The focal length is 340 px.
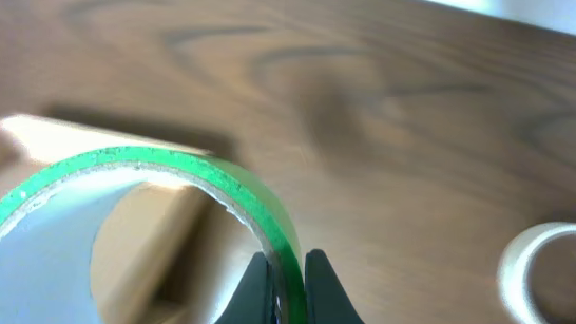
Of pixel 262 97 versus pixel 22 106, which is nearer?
pixel 262 97

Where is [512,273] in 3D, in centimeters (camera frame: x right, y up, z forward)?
(16.8, -8.4, 25.3)

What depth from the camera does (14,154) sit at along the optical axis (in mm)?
336

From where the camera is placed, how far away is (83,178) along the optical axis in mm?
89

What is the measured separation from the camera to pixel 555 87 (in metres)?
0.279

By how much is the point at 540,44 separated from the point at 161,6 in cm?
35.2

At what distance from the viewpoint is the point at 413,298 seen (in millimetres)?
276

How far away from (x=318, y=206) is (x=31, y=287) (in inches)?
8.52

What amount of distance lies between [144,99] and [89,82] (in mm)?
63

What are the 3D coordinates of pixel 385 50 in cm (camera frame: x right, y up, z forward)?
(8.8, 10.1, 30.3)

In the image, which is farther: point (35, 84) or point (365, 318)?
point (35, 84)

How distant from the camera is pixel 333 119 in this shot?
0.989 feet

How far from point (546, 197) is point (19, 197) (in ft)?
1.089

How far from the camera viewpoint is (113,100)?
333mm

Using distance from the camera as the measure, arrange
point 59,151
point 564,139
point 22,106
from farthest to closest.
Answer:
point 22,106, point 59,151, point 564,139

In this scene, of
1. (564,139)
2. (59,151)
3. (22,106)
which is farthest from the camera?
(22,106)

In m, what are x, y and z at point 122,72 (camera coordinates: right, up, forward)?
(-0.162, 0.088, 0.335)

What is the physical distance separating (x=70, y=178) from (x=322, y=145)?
232 millimetres

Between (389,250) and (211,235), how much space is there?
153mm

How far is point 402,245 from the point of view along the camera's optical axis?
0.282 meters

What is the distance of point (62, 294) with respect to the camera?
118 mm

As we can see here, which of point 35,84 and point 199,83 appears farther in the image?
point 35,84

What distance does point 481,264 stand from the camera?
0.271m
